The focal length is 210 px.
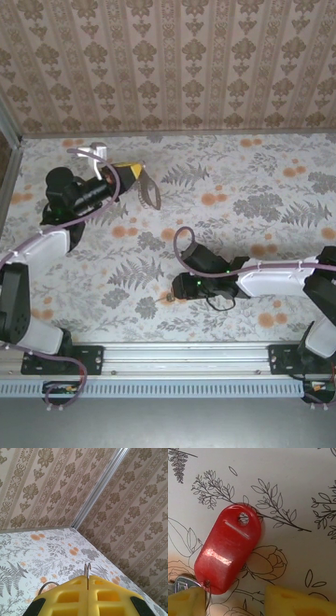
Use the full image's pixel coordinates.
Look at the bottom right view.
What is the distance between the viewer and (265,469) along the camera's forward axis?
0.086m

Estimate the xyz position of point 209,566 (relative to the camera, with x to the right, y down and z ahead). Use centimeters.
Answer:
(-2.1, 1.7, 10.3)

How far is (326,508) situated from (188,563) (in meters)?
0.074

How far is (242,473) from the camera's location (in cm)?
9.0

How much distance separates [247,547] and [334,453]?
0.168 feet

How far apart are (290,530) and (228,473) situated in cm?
3.7

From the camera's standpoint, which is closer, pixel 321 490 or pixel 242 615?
pixel 321 490

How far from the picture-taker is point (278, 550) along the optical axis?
91 millimetres

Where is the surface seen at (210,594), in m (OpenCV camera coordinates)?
(-0.021, 0.032, 0.108)

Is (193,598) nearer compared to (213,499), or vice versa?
(193,598)

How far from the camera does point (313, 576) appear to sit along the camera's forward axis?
8.8cm

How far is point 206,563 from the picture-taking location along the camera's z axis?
10.3 cm

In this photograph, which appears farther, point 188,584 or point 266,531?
point 188,584

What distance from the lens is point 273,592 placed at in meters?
0.085

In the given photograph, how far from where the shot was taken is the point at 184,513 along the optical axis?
10.7 centimetres

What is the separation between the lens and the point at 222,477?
9.4 cm
